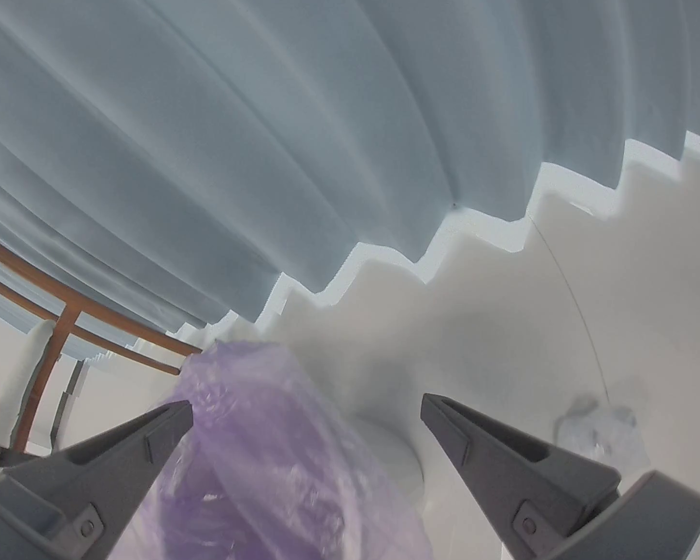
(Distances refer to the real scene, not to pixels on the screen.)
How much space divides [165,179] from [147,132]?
0.149m

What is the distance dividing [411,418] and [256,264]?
0.430 m

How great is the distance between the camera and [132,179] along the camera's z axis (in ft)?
1.016

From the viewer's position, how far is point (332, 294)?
0.519 meters

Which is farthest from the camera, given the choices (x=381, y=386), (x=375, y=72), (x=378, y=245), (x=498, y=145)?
(x=378, y=245)

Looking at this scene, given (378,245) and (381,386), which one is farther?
(378,245)

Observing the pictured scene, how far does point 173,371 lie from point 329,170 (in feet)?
2.539

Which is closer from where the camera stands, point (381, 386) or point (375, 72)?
point (375, 72)

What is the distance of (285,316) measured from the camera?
56.0 centimetres

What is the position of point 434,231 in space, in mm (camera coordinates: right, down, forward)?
(148, -83, 426)

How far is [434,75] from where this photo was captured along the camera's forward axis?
249 millimetres

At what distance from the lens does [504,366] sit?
30.4cm

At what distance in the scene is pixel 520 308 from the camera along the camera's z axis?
33.2 centimetres

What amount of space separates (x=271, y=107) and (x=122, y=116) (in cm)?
20.1

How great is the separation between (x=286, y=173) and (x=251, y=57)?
17.4cm

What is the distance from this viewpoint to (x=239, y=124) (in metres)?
0.286

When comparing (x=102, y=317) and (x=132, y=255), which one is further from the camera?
(x=132, y=255)

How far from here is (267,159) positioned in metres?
0.333

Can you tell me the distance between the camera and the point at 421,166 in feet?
1.135

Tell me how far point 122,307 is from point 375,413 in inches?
31.90

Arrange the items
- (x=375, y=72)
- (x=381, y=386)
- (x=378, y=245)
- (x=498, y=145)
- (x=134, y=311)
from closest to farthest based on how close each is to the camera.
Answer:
1. (x=375, y=72)
2. (x=498, y=145)
3. (x=381, y=386)
4. (x=378, y=245)
5. (x=134, y=311)

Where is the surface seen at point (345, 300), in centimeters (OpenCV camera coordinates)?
(-0.9, 4.1, 49.4)

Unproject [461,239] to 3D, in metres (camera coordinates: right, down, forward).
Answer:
(0.206, -0.074, 0.445)
